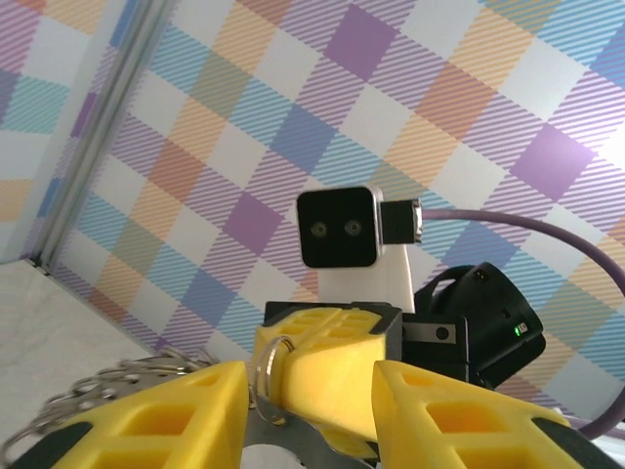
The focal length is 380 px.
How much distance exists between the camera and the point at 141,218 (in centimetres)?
74.6

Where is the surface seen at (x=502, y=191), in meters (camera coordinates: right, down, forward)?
(0.310, -0.069, 0.604)

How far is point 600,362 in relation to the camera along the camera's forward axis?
0.619m

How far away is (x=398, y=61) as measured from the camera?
1.973 ft

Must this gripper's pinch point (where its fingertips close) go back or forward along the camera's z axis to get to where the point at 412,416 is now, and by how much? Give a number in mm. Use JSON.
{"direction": "back", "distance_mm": 28}

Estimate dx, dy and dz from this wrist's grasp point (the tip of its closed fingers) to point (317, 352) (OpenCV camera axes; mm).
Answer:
(3, 0, 24)

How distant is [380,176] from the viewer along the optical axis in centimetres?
63.9

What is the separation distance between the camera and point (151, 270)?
76.0 cm

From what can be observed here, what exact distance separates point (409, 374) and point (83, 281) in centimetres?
87.0

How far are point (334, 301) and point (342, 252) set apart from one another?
0.032 metres

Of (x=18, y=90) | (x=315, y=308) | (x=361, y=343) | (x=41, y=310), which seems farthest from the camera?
(x=41, y=310)

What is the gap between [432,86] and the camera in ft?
1.963

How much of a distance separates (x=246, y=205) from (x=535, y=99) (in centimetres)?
49.4

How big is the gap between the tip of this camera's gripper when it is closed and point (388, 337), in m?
0.050

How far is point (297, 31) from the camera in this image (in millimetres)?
626

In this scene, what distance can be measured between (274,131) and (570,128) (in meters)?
0.461

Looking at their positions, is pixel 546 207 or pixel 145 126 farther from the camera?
pixel 145 126

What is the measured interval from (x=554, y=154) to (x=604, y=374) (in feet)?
1.212

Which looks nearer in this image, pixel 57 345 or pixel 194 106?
pixel 57 345

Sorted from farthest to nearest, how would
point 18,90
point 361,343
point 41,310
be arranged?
point 41,310 → point 18,90 → point 361,343

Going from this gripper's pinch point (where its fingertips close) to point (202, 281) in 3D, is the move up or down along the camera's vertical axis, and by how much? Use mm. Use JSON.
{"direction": "down", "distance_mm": 54}

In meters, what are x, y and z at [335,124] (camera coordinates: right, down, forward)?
(0.048, -0.186, 0.640)

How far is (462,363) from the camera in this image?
0.179 metres

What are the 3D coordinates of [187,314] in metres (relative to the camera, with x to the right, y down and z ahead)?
(-0.238, 0.155, 0.760)

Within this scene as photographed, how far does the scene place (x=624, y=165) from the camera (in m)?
0.565

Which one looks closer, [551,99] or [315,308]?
[315,308]

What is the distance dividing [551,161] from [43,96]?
78.9cm
